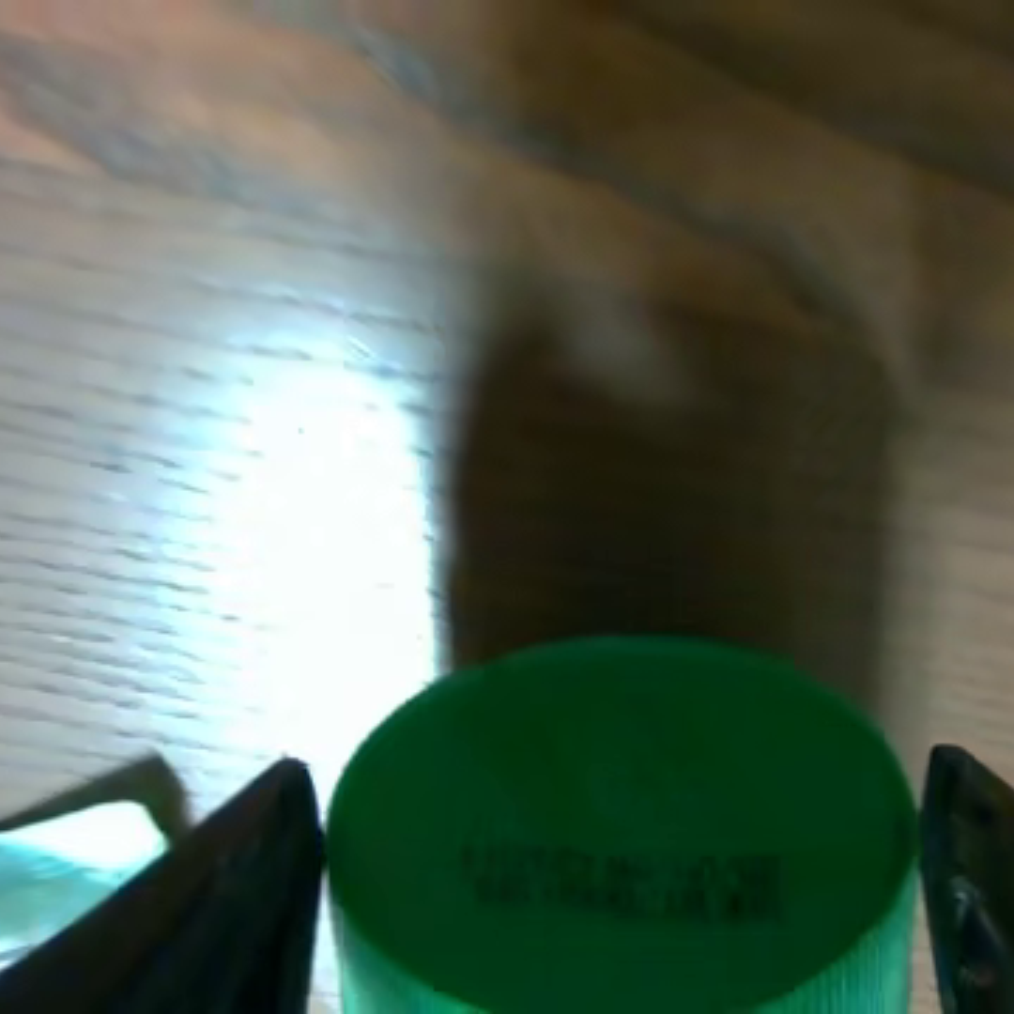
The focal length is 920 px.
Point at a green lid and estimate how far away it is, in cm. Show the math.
Position in the image: (623, 815)
Endpoints: (330, 826), (914, 826)
Span in pixels = 914 − 330 = 584 px
True span ≈ 5.7 cm
Depth = focal length × true span / span in pixels = 920 × 5.7 / 584 = 9.0 cm
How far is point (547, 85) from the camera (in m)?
0.104
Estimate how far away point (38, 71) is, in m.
0.102
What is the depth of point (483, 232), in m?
0.111
